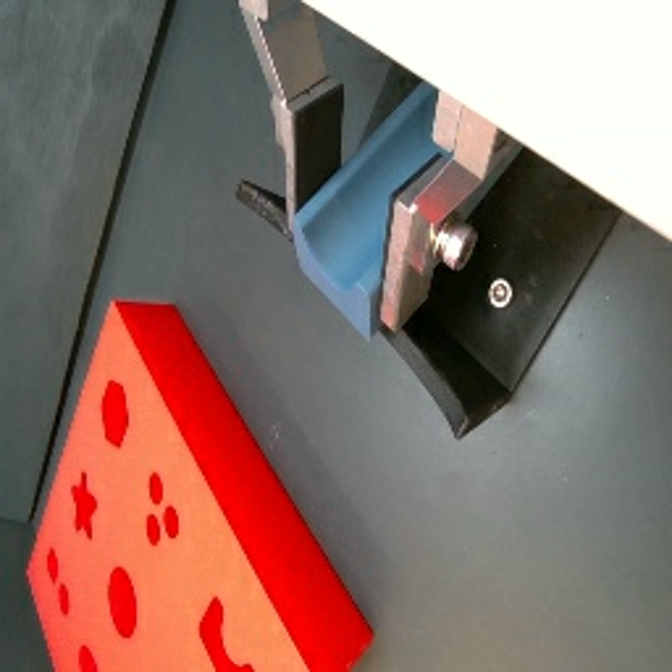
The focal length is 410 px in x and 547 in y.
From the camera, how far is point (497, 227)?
0.601ft

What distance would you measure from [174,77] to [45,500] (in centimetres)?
37.0

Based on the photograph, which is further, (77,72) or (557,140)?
(77,72)

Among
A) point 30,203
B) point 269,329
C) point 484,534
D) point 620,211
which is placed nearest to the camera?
point 620,211

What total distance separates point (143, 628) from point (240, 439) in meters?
0.111

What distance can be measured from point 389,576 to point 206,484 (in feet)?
0.353

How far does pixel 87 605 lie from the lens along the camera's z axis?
302 millimetres

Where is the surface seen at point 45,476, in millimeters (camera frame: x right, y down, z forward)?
(-314, 115, 453)

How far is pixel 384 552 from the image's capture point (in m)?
0.223

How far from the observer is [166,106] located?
0.328 metres

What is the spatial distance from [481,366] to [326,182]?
0.092 metres

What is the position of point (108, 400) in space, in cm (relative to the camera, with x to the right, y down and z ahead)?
(-15.7, 3.3, 29.3)

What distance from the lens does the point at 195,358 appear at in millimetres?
295

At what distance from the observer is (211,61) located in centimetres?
29.9

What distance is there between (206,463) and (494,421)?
0.516ft

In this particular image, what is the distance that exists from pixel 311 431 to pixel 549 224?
0.151m

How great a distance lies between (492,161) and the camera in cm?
10.1

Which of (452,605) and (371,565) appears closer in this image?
(452,605)

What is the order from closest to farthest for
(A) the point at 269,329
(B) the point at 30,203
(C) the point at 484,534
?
(C) the point at 484,534, (A) the point at 269,329, (B) the point at 30,203

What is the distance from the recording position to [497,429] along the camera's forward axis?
0.190 m

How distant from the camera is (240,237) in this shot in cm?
28.3

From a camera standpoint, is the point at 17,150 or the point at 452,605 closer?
the point at 452,605

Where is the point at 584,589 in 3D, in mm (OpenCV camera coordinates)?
(108, 79, 171)
